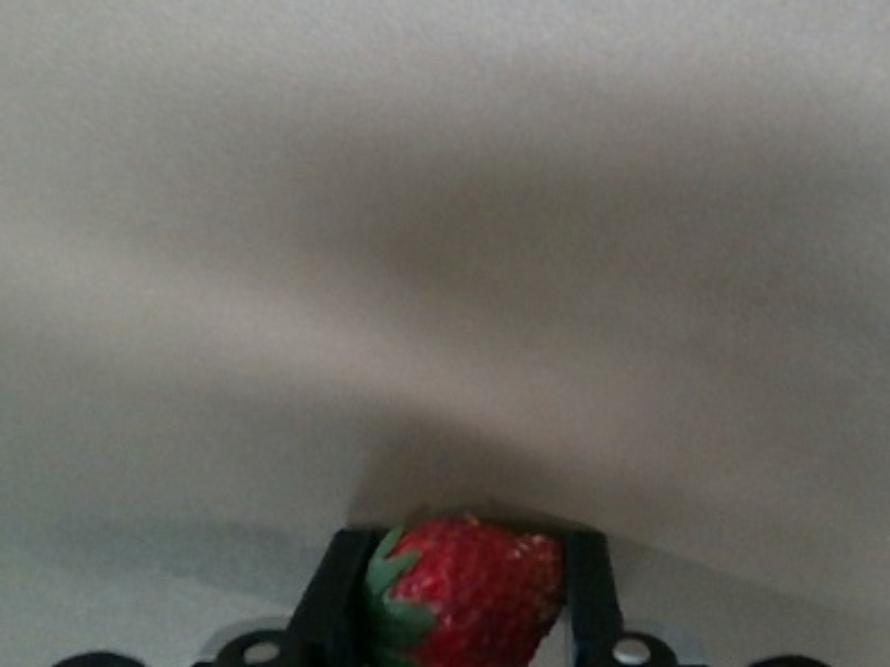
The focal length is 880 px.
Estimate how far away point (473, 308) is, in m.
0.144
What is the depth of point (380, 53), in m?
0.132
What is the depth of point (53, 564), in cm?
16.2
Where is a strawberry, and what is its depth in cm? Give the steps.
Location: (461, 591)
Edge pixels: (368, 635), (555, 619)
Apparent span = sqrt((555 - 368)^2 + (635 - 619)^2) = 188 px
Real span: about 3.0 cm
Distance from the camera = focal length * real span / apparent span = 880 * 3.0 / 188 = 14.0 cm
